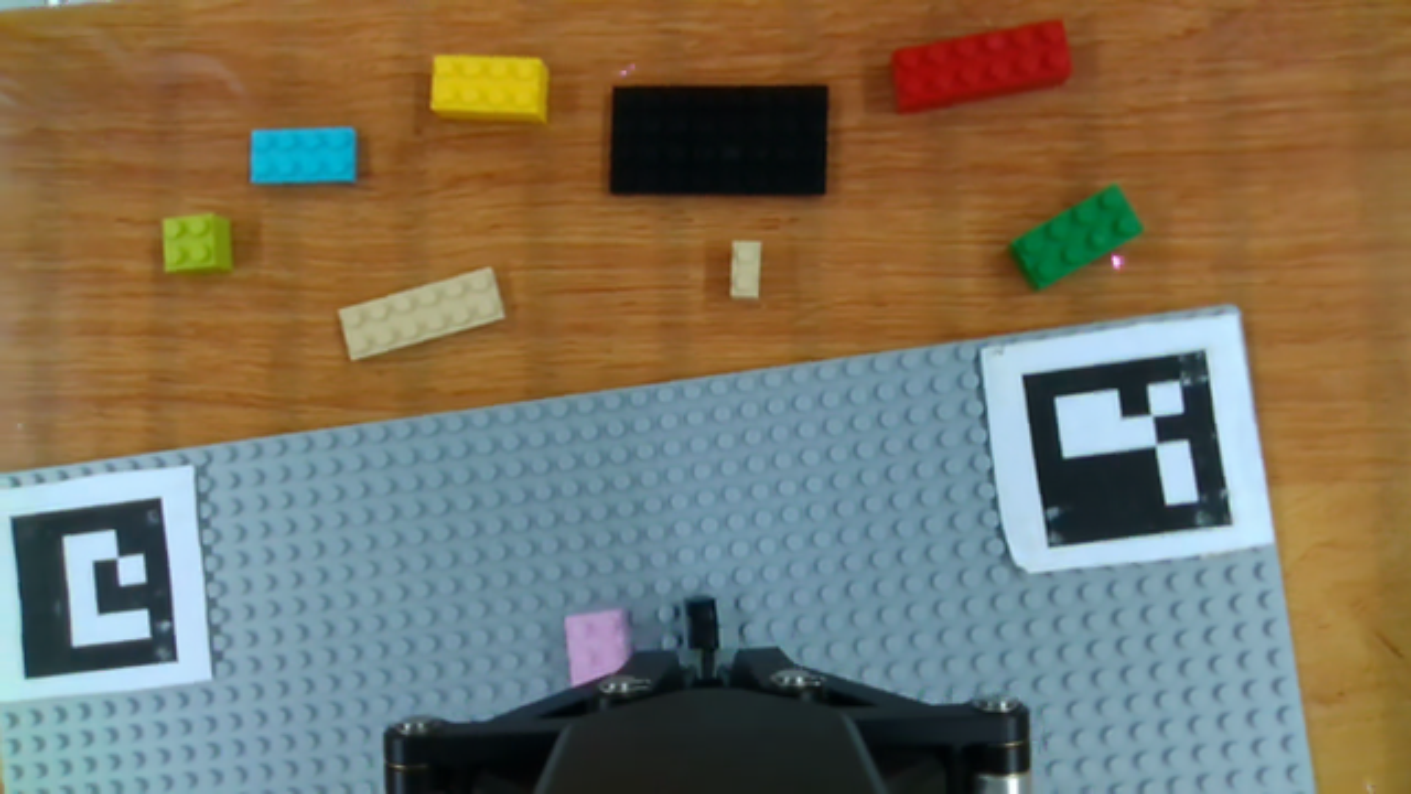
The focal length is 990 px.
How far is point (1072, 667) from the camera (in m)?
0.28
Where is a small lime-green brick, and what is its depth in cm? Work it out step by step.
Location: (199, 232)
Endpoints: (198, 217), (198, 272)
Span in pixels = 272 − 217 = 55 px
Actual span ≈ 1.7 cm
Distance from the camera = focal length × actual span ÷ span in pixels = 990 × 1.7 ÷ 55 = 30.6 cm
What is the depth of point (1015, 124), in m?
0.29
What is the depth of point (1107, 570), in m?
0.28
